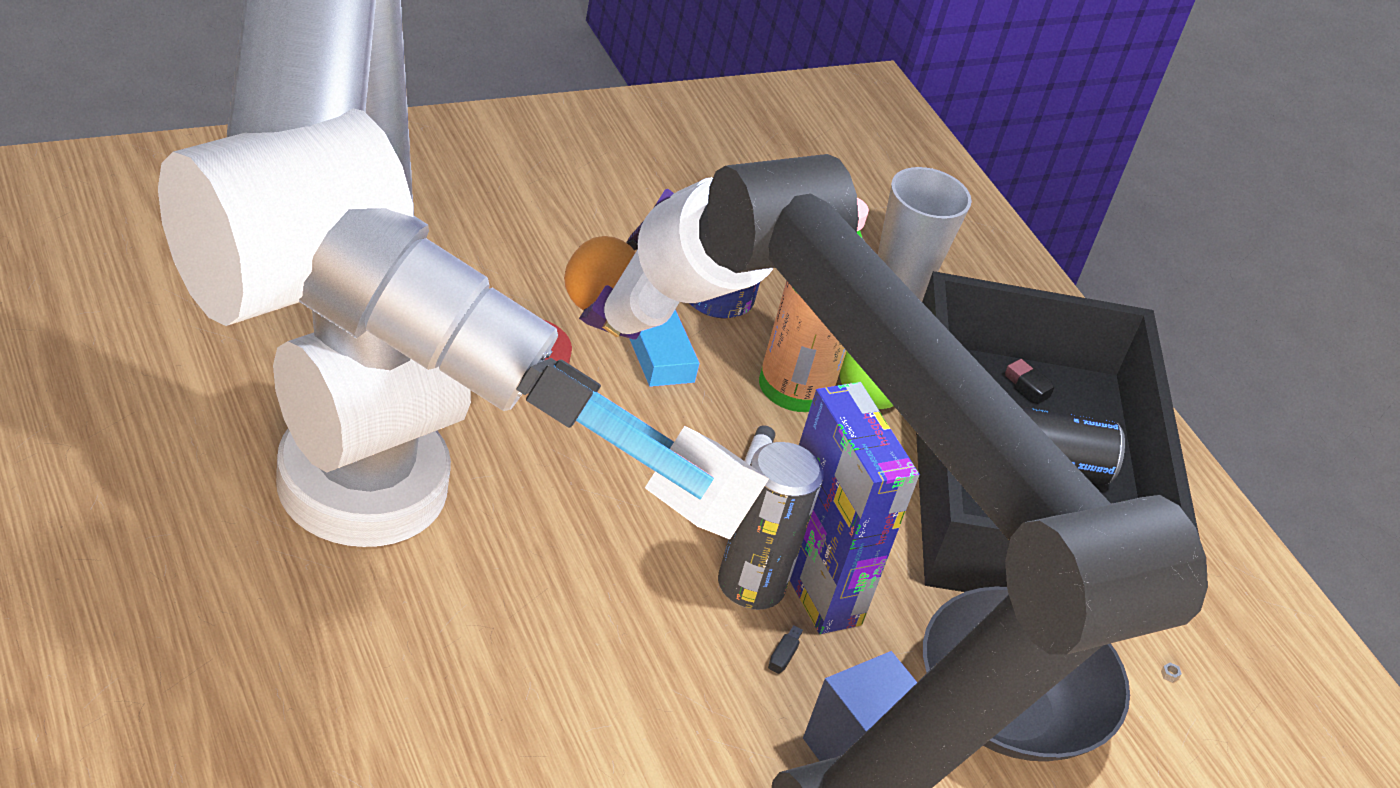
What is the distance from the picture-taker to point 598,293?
4.593 ft

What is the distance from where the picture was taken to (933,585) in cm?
149.2

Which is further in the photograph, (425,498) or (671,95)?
(671,95)

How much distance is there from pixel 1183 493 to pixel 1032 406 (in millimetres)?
192

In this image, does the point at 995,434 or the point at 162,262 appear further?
the point at 162,262

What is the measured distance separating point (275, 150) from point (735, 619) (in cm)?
56.1

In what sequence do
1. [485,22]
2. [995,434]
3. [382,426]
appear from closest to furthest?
[995,434] → [382,426] → [485,22]

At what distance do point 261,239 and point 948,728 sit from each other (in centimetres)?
45.1

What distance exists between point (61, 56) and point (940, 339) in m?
2.096

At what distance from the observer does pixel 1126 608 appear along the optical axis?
0.882m

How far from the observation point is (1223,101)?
3.292m

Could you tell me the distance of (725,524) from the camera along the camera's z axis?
42.27 inches

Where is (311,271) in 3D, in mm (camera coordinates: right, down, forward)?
(-211, -67, 1039)

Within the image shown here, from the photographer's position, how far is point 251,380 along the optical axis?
1.518 metres

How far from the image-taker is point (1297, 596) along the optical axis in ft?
5.125

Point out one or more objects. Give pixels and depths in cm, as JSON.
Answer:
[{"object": "block", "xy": [666, 354], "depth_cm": 159.7}, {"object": "cube", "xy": [721, 493], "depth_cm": 105.2}]

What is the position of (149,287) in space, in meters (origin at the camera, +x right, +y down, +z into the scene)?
(-0.453, -0.088, 1.574)

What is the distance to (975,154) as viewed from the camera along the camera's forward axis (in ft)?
7.823
